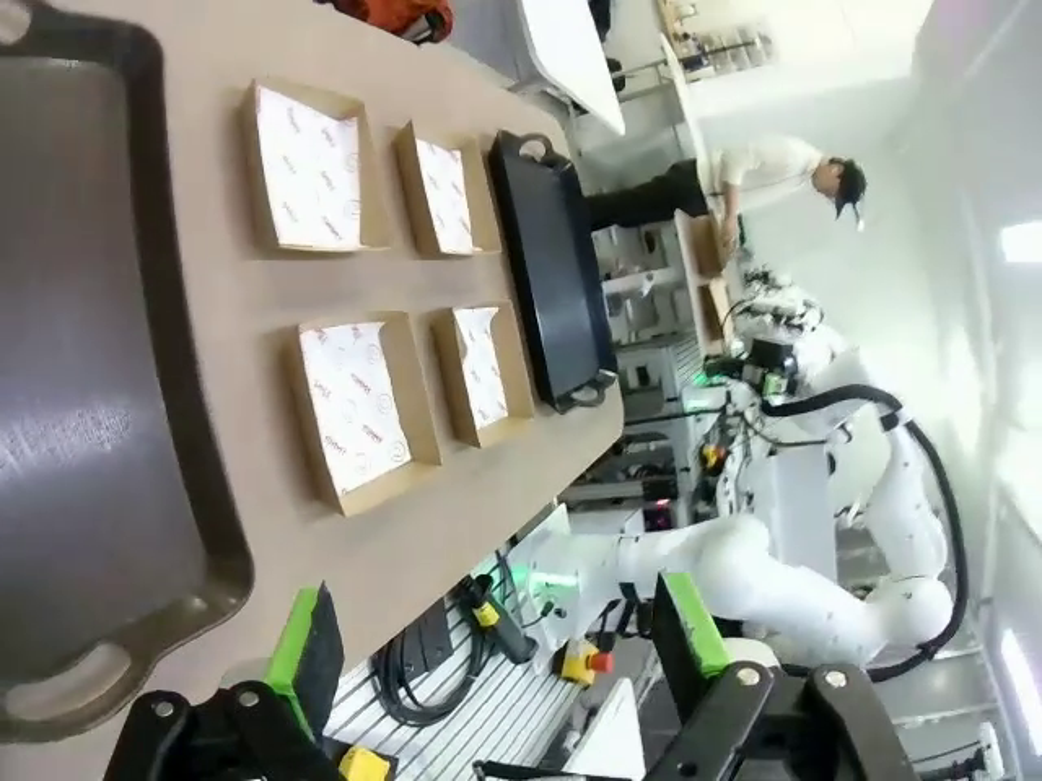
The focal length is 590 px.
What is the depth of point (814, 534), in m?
2.397
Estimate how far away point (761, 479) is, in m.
2.618
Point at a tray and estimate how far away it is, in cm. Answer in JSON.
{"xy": [538, 187], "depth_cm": 85.8}
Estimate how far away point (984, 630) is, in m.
3.022
